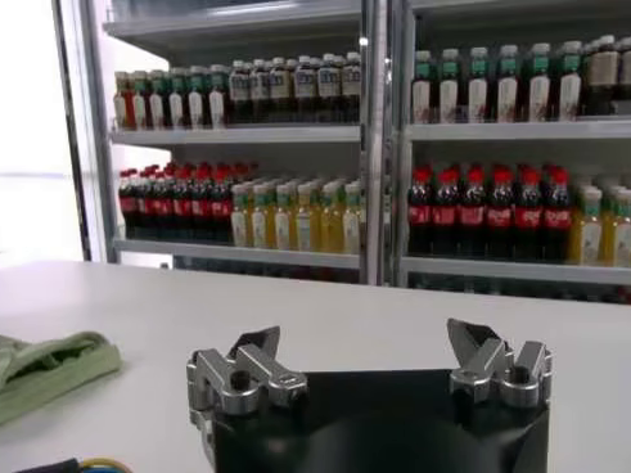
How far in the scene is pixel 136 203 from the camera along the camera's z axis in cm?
147.2

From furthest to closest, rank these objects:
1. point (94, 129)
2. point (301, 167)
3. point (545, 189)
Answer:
1. point (94, 129)
2. point (301, 167)
3. point (545, 189)

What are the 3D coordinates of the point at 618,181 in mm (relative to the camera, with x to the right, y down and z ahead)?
(855, -155, 1121)

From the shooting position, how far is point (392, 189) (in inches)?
44.53

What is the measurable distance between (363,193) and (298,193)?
24.8 cm

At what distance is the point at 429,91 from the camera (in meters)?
1.117

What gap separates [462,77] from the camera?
1107 millimetres

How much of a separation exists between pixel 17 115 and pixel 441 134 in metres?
2.452

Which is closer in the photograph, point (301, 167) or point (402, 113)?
point (402, 113)

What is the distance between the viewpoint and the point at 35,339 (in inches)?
22.77

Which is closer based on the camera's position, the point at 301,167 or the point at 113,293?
the point at 113,293

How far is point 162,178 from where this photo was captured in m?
1.451

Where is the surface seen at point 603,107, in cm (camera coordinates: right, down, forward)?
(70.9, -31.9, 98.4)

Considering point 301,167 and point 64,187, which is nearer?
point 301,167

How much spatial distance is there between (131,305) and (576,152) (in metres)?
1.298

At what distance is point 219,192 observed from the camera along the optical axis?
4.467 ft

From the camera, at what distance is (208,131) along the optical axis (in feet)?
4.388

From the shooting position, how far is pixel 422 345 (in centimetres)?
51.2

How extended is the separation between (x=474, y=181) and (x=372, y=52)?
0.422 metres

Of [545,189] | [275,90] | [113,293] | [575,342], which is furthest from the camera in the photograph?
[275,90]

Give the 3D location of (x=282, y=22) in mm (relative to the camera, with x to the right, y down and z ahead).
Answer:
(-95, -626, 1264)

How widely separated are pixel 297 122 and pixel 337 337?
0.871 meters

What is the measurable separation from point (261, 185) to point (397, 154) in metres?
0.436
